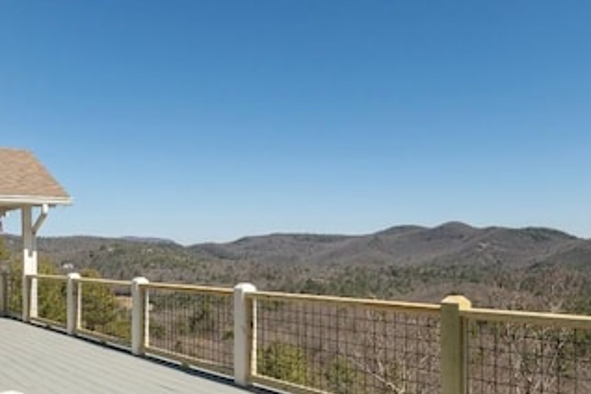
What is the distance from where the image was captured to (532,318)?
11.0ft

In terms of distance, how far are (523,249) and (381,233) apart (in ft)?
22.2

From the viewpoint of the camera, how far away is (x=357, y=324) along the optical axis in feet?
17.2

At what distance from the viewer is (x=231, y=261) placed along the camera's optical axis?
19.2m

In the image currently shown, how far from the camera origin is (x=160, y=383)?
579cm

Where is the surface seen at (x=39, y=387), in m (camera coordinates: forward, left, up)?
(5.72, 2.51, -1.90)

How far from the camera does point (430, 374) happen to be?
5141mm

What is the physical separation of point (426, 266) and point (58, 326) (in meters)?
9.25

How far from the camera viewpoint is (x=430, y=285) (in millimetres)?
13563

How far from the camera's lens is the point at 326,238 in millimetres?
21533

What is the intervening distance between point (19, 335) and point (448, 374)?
25.9 ft

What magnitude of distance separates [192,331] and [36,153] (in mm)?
9774

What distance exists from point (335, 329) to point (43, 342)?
524cm

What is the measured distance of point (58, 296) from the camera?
18.5 metres

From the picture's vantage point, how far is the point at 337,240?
21.4 meters

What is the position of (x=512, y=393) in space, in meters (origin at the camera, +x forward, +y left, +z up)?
(9.01, -3.52, -3.19)

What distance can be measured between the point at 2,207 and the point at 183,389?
29.2 feet

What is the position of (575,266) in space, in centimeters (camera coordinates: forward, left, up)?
(1335, -665, -168)
